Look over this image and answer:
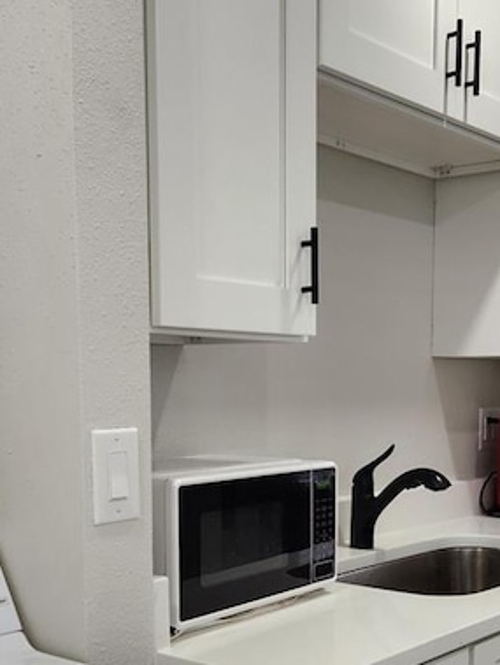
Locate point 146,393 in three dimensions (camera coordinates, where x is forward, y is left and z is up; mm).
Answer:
(1368, 147, -90)

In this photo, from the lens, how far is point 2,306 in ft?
4.60

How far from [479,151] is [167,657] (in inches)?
58.2

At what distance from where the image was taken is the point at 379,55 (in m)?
1.81

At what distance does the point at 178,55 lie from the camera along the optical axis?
1427 millimetres

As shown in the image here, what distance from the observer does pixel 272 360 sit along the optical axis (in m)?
2.08

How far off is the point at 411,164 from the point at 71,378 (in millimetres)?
1397

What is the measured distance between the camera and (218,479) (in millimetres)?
1471

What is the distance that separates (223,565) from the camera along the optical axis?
148 cm

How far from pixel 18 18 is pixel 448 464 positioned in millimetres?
1715

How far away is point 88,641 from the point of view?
49.9 inches

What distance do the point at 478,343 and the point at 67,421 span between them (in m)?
1.45

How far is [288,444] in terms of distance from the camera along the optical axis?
211 centimetres

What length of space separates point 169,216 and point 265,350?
70 cm

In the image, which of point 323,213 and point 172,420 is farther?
point 323,213

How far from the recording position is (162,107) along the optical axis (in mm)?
1404

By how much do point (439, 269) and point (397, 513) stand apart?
662 mm

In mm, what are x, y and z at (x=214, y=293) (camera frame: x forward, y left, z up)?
(1465, 52, 55)

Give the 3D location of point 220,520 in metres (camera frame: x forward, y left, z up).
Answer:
(1.48, 0.05, -0.30)

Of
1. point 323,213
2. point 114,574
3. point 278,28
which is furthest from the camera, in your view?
point 323,213

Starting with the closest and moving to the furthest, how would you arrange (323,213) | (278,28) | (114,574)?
(114,574) < (278,28) < (323,213)

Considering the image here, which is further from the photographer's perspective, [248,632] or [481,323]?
[481,323]

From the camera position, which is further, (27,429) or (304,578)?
(304,578)
